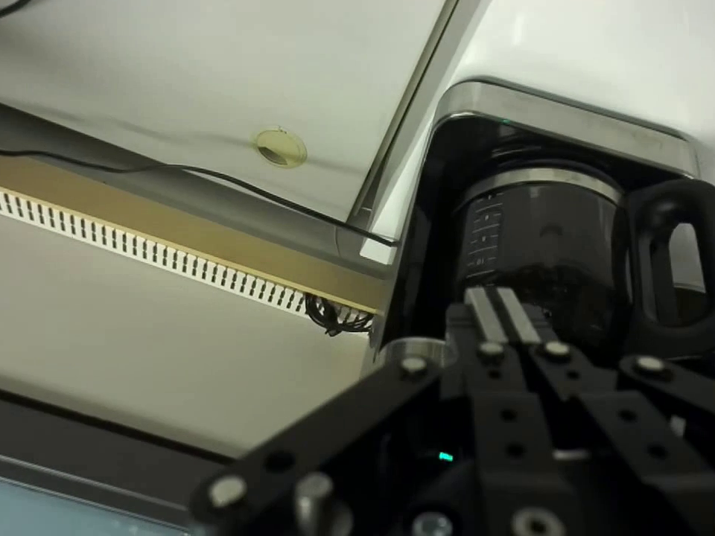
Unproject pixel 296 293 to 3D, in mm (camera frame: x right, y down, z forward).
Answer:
(-75, 32, 683)

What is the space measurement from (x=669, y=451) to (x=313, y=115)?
1.976 ft

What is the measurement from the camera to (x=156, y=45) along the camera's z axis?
0.627 m

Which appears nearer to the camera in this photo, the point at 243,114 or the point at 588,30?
the point at 588,30

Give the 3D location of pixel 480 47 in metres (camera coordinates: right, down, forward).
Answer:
(0.087, -0.155, 0.380)

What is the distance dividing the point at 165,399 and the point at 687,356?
20.91 inches

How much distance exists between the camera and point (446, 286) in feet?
1.237

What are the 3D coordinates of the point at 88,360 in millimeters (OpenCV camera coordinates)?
(-300, 104, 632)

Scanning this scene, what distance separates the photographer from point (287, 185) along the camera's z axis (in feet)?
2.442

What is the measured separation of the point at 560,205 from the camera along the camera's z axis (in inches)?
13.51

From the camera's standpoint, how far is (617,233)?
339 millimetres

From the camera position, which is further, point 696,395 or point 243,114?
point 243,114

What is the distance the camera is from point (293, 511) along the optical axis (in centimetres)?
8.8

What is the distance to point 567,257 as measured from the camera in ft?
1.071

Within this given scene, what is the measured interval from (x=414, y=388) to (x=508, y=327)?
4.2 centimetres

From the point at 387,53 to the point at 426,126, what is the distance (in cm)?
15.8

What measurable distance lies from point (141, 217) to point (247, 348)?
20.5 centimetres

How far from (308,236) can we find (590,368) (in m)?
0.660

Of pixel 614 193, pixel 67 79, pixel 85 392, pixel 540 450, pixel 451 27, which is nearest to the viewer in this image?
pixel 540 450

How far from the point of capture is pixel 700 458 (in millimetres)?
84

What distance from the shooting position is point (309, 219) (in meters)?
0.784

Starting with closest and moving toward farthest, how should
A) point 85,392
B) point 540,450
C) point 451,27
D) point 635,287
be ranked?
1. point 540,450
2. point 635,287
3. point 451,27
4. point 85,392

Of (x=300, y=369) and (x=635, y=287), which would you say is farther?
(x=300, y=369)
